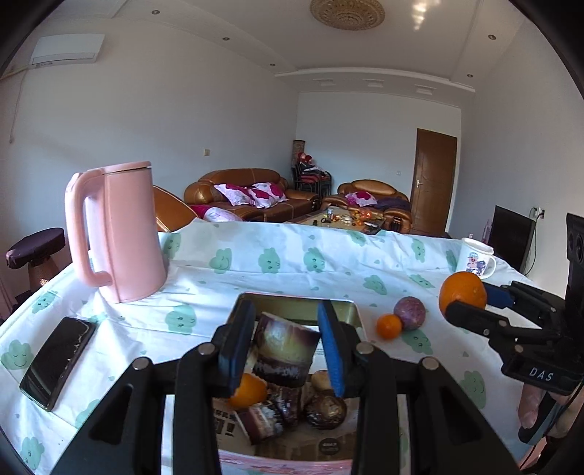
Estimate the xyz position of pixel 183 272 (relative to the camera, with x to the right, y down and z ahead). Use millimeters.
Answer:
(-186, 40, 377)

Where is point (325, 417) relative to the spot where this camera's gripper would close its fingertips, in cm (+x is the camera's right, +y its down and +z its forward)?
(3.3, 10.3, 1.5)

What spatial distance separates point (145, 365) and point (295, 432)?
0.154 m

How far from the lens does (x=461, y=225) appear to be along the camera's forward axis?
300.6 cm

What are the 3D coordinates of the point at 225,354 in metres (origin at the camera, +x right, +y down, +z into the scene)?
(-0.022, 0.039, 0.074)

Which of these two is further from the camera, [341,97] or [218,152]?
[341,97]

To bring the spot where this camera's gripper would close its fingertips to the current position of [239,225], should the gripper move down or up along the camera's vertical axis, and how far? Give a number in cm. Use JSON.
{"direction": "up", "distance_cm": 9.0}

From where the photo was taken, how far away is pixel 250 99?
9.980 ft

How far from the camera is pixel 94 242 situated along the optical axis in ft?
0.802

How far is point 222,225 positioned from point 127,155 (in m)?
2.148

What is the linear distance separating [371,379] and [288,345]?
4.3 centimetres

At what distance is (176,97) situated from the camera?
1963 mm

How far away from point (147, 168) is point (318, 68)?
4.193 meters

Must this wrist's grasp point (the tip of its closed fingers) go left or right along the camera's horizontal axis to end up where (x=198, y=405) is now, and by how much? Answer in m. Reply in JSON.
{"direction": "left", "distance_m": 0.025}

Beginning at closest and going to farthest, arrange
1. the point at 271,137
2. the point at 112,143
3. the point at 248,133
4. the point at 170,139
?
the point at 112,143
the point at 170,139
the point at 248,133
the point at 271,137

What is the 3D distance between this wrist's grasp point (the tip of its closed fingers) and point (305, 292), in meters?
0.243

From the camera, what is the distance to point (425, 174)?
3.597 m

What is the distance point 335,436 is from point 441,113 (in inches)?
199.04

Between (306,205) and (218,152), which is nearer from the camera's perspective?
(218,152)

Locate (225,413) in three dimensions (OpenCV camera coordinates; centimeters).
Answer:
(-5.4, 14.5, 15.5)

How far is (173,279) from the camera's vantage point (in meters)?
0.361

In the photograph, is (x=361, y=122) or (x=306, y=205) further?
(x=361, y=122)

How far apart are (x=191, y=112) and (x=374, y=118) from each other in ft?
11.320

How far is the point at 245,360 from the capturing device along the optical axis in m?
0.084

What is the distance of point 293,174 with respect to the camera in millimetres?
4373

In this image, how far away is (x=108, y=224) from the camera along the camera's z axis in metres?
0.246

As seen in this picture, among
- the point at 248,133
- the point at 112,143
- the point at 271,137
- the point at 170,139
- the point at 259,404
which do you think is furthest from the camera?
the point at 271,137
